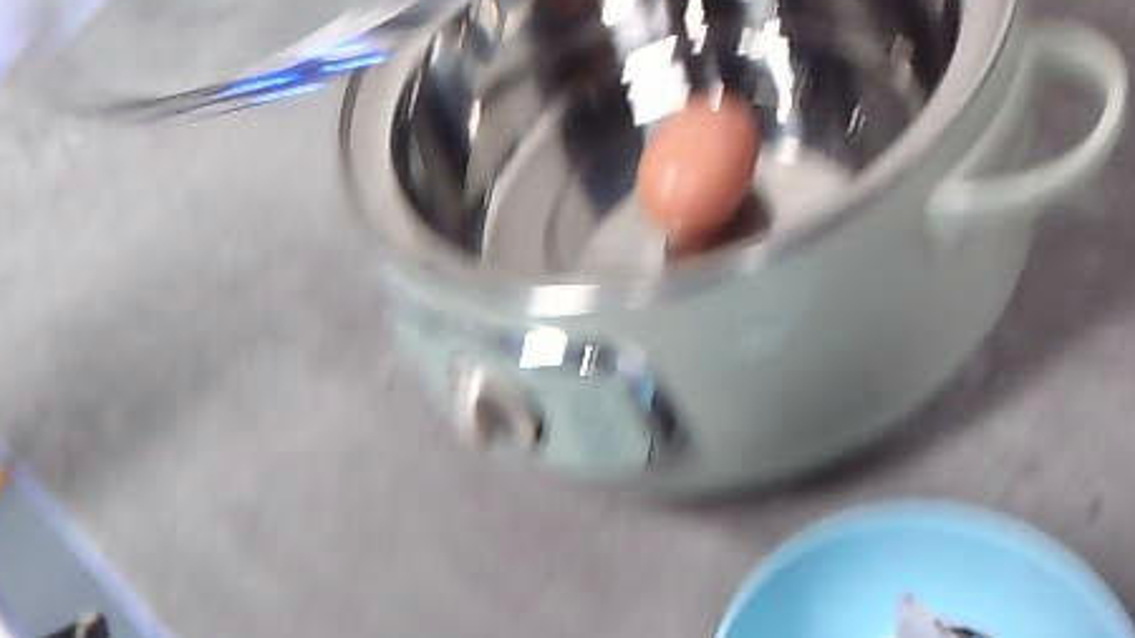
The scene depth at the brown egg is forty-two centimetres.
To fit around the brown egg, the fingers should spread five centimetres.
